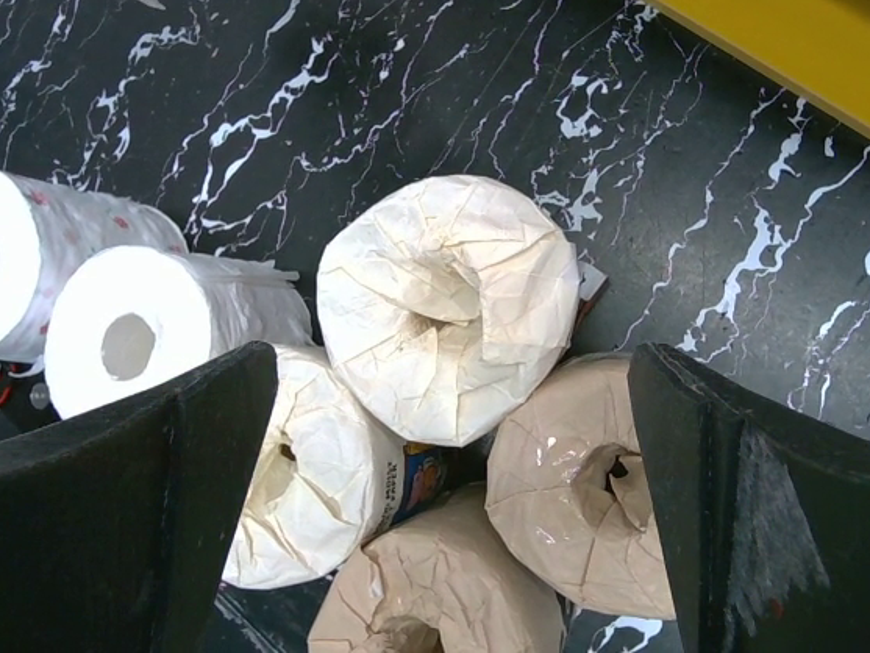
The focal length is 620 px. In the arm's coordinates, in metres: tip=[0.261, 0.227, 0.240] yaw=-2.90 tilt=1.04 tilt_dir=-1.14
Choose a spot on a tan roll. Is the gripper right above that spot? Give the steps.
Tan roll: pixel (438, 586)
Going straight down, the gripper lands at: (534, 357)
Error right in the image ~ -0.044 m
Error up in the image ~ -0.094 m
Image right, in the arm's axes = (cos(yaw), sin(yaw)) = (cos(-2.90), sin(-2.90)) = (-0.971, -0.239)
Image up, in the arm's axes = (-sin(yaw), cos(yaw)) = (0.239, -0.971)
Move = error right * image right + error up * image up = -0.044 * (-0.971, -0.239) + (-0.094) * (0.239, -0.971) = (0.020, 0.102) m
New position = tip + move = (0.261, 0.227) + (0.020, 0.102) = (0.281, 0.329) m
Distance to move = sqrt(0.020**2 + 0.102**2) = 0.104 m
Lined up (within 0.02 m)? 0.104 >= 0.02, so no
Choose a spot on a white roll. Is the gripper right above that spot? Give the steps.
White roll: pixel (142, 313)
Going straight down, the gripper lands at: (534, 357)
Error right in the image ~ -0.214 m
Error up in the image ~ 0.024 m
Image right, in the arm's axes = (cos(yaw), sin(yaw)) = (cos(-2.90), sin(-2.90)) = (-0.971, -0.239)
Image up, in the arm's axes = (-sin(yaw), cos(yaw)) = (0.239, -0.971)
Move = error right * image right + error up * image up = -0.214 * (-0.971, -0.239) + 0.024 * (0.239, -0.971) = (0.214, 0.028) m
New position = tip + move = (0.261, 0.227) + (0.214, 0.028) = (0.475, 0.255) m
Distance to move = sqrt(0.214**2 + 0.028**2) = 0.216 m
Lined up (within 0.02 m)? 0.216 >= 0.02, so no
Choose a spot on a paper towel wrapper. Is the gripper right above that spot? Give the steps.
Paper towel wrapper: pixel (447, 286)
Going straight down, the gripper lands at: (534, 357)
Error right in the image ~ -0.042 m
Error up in the image ~ 0.031 m
Image right, in the arm's axes = (cos(yaw), sin(yaw)) = (cos(-2.90), sin(-2.90)) = (-0.971, -0.239)
Image up, in the arm's axes = (-sin(yaw), cos(yaw)) = (0.239, -0.971)
Move = error right * image right + error up * image up = -0.042 * (-0.971, -0.239) + 0.031 * (0.239, -0.971) = (0.048, -0.020) m
New position = tip + move = (0.261, 0.227) + (0.048, -0.020) = (0.309, 0.207) m
Distance to move = sqrt(0.048**2 + (-0.020)**2) = 0.052 m
Lined up (within 0.02 m)? 0.052 >= 0.02, so no
